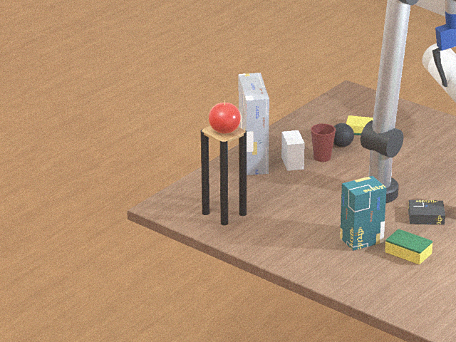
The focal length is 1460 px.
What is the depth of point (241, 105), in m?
3.889
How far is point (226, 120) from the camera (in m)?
3.546
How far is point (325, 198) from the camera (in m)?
3.786
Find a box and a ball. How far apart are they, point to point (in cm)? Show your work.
Box: pixel (426, 212), depth ≈ 366.4 cm
Ball: pixel (343, 135), depth ≈ 398.5 cm
Gap across the image ≈ 27.3 cm
Depth gap = 398.5 - 366.4 = 32.1 cm
Total distance = sqrt(gap across the image^2 + depth gap^2) = sqrt(27.3^2 + 32.1^2) = 42.1 cm
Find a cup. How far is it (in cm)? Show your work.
Pixel: (323, 141)
Edges: (323, 123), (323, 161)
Size in the image = 161 - 123 = 38 px
Actual size ≈ 10.3 cm
Distance from the camera = focal length * actual size / size in the image = 1460 * 10.3 / 38 = 395.7 cm
